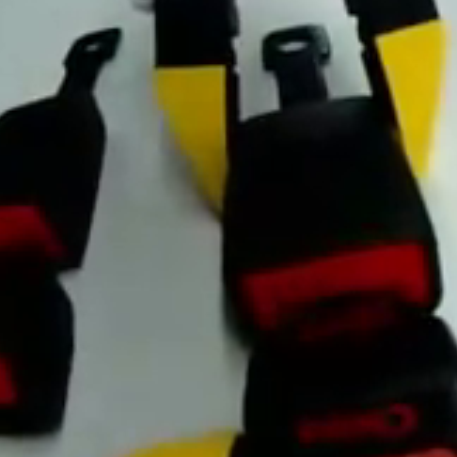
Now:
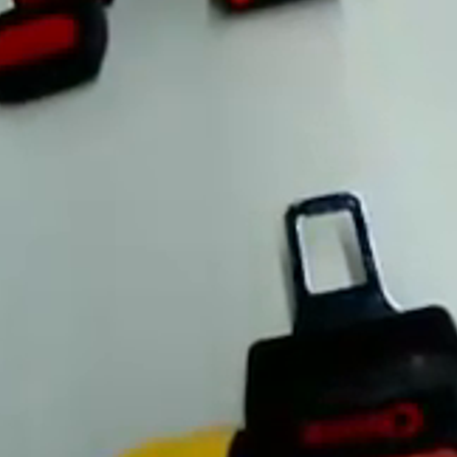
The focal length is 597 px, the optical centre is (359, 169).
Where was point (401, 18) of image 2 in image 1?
out of view
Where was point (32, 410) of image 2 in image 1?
out of view
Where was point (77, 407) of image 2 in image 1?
out of view
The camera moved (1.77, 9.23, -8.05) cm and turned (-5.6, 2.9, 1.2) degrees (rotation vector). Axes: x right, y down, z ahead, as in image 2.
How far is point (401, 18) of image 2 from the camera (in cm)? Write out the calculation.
In image 1: out of view, so can't triangulate
Estimated depth ~ 22.6 cm
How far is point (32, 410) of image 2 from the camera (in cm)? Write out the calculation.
In image 1: out of view, so can't triangulate
Estimated depth ~ 13.4 cm
